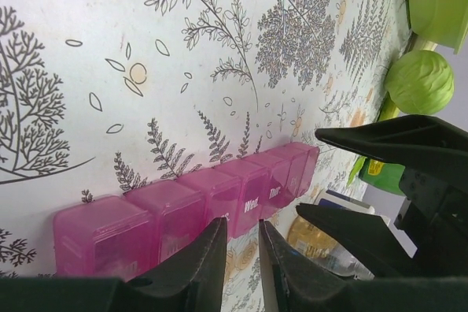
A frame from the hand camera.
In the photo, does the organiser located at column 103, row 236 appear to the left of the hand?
Yep.
